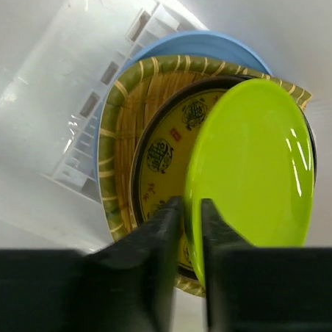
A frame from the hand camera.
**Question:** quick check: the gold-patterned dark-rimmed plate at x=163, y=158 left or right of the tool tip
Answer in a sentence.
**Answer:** Aligning the TCP with the gold-patterned dark-rimmed plate at x=163, y=158 requires a shift to the left.

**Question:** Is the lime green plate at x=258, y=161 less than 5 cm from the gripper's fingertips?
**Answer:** no

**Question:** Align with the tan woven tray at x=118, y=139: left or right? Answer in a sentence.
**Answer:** Horizontally, the tan woven tray at x=118, y=139 is offset from the gripper to the left.

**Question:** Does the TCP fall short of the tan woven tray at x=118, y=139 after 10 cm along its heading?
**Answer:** no

